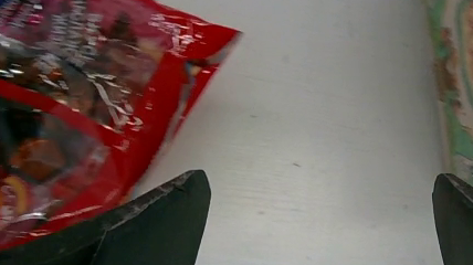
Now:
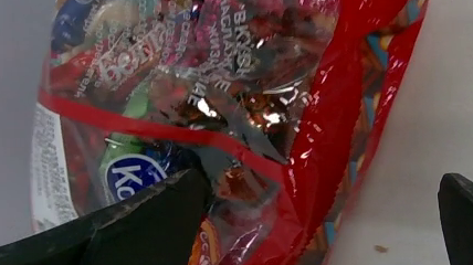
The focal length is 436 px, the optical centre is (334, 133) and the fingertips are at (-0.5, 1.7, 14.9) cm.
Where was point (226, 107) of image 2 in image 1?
[75, 81]
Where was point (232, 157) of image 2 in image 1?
[66, 124]
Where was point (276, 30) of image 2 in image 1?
[121, 36]
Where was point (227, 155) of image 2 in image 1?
[61, 121]
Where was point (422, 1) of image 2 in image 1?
[228, 52]
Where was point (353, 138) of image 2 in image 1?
[168, 125]
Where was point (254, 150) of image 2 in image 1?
[88, 118]
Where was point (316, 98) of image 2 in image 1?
[152, 91]
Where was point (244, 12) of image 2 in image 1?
[100, 16]
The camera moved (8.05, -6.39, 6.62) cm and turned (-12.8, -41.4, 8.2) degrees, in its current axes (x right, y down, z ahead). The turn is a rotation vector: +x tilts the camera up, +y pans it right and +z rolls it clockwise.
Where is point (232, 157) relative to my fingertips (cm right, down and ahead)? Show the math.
Match in image 1: (66, 124)
Lens distortion: small
Without the rotation = (66, 124) rotated by (12.8, 41.4, -8.2) degrees = (402, 41)
Disparity in x = 402 − 232 = 170 px
Pixels from centre = 402 − 334 = 68 px
Depth = (focal length × move right − pixels from centre × move ahead) / disparity = (436 × 8.05 − 68 × 6.62) / 170 = (3509.8 − 450.16) / 170 = 3059.64 / 170 = 18.0 cm
Right of the camera = (x − centre x) × depth / focal length = (232 − 334) × 18.0 / 436 = -4.2 cm
Down from the camera = (y − centre y) × depth / focal length = (157 − 133) × 18.0 / 436 = 1.0 cm
Offset = (right, down, depth) − fingertips = (-4.2, 1.0, 18.0) − (-0.5, 1.7, 14.9) = (-3.7, -0.7, 3.1) cm
Is that point where the fingertips would close? no
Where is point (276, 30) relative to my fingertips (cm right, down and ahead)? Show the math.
Match in image 1: (121, 36)
Lens distortion: small
Without the rotation = (121, 36) rotated by (12.8, 41.4, -8.2) degrees = (432, -55)
Disparity in x = 432 − 276 = 156 px
Pixels from centre = 432 − 334 = 98 px
Depth = (focal length × move right − pixels from centre × move ahead) / disparity = (436 × 8.05 − 98 × 6.62) / 156 = (3509.8 − 648.76) / 156 = 2861.04 / 156 = 18.3 cm
Right of the camera = (x − centre x) × depth / focal length = (276 − 334) × 18.3 / 436 = -2.4 cm
Down from the camera = (y − centre y) × depth / focal length = (30 − 133) × 18.3 / 436 = -4.3 cm
Offset = (right, down, depth) − fingertips = (-2.4, -4.3, 18.3) − (-0.5, 1.7, 14.9) = (-1.9, -6.0, 3.4) cm
Is that point where the fingertips would close? no
